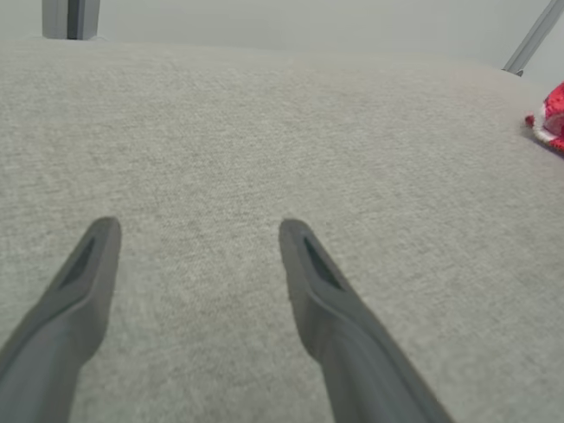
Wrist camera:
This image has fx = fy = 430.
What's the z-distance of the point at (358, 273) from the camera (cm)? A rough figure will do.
Around 15 cm
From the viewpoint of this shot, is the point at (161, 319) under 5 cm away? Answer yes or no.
No
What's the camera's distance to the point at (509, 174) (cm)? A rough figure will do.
Around 25 cm
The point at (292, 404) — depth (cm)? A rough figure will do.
Around 10 cm
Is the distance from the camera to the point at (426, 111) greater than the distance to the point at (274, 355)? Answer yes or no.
Yes
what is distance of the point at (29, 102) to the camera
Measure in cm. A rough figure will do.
Around 16 cm
